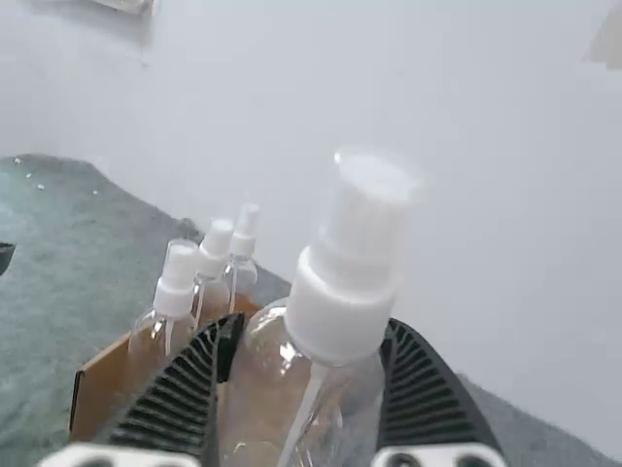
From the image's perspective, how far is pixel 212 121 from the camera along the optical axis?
614 millimetres

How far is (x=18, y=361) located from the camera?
1.125 ft

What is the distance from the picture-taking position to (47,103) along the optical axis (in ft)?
2.502

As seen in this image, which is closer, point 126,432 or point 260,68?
point 126,432

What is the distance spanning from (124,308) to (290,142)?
281mm

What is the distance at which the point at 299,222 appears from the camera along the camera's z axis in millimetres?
592

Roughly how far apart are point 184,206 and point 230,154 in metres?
0.128

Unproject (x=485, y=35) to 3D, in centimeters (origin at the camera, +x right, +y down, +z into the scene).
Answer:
(18.1, -19.8, 44.8)

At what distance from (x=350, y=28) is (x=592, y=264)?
369 millimetres

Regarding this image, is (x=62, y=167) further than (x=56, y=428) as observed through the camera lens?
Yes

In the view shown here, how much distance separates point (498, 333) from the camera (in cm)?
51.3

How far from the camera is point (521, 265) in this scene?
19.17 inches

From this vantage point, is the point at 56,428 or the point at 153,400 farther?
the point at 56,428

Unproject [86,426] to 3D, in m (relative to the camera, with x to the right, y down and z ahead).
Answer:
(-0.146, 0.130, 0.293)

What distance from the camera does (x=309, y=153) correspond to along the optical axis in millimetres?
558

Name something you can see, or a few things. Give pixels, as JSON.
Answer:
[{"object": "capped spray bottle", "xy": [327, 332]}]

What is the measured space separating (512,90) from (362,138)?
165 mm

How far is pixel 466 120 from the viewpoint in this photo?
47.2cm
